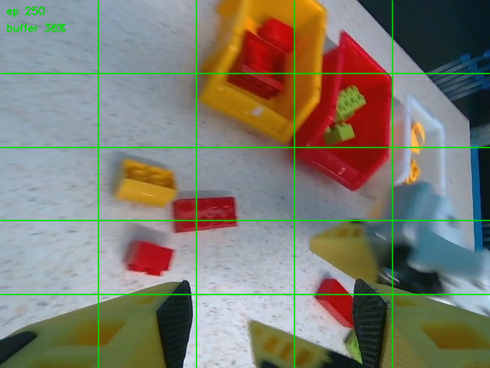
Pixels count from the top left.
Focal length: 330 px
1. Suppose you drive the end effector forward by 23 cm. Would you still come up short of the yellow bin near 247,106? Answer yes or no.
Yes
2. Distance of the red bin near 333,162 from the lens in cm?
43.2
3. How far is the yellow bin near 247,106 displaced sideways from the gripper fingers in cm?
left by 2.9
